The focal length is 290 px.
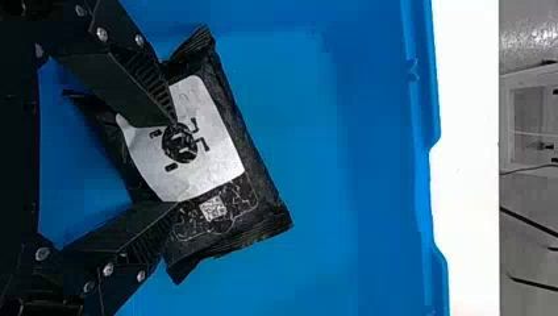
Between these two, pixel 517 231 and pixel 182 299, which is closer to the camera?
pixel 182 299

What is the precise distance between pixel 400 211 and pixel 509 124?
105.1 cm

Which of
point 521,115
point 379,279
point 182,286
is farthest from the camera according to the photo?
point 521,115

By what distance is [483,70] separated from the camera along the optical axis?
292 mm

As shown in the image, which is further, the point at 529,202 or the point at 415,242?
the point at 529,202

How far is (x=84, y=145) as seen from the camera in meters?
0.175

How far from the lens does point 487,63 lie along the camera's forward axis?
0.293m

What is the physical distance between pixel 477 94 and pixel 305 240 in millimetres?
234

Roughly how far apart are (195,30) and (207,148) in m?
0.075

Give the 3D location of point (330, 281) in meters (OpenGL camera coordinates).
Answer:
(0.046, -0.111, -0.254)

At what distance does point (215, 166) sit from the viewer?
18.8 centimetres

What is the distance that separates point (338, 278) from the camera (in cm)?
25.7

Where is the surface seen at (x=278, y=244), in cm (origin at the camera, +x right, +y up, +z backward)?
(-0.1, -7.0, -22.9)

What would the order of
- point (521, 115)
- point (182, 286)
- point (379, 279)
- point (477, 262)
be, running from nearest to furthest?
point (182, 286), point (379, 279), point (477, 262), point (521, 115)

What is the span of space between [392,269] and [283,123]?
5.83 inches

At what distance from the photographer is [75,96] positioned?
0.166m

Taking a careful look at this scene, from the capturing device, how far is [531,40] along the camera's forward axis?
149.6 cm

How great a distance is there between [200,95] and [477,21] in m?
0.282

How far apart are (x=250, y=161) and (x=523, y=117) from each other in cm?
190.7

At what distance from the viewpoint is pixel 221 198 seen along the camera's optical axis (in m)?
0.191

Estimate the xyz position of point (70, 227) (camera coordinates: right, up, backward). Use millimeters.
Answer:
(-130, -44, -176)

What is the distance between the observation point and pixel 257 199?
200 millimetres

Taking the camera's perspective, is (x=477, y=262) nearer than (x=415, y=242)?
No
